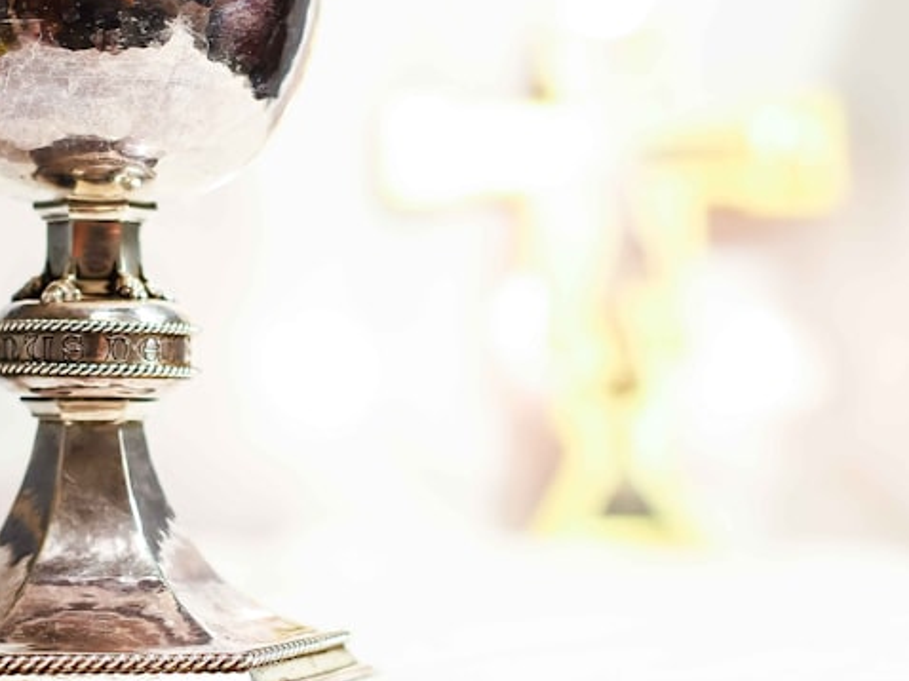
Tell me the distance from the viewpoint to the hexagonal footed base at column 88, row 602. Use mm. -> 768 mm
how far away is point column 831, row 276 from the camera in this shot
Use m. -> 1.356 m
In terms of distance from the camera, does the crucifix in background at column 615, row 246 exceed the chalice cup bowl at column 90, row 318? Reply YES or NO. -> YES
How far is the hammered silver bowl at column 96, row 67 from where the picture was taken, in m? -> 0.753 m
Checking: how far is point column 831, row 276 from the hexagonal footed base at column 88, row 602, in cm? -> 67.4 cm
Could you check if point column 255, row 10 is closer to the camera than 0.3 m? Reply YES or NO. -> NO
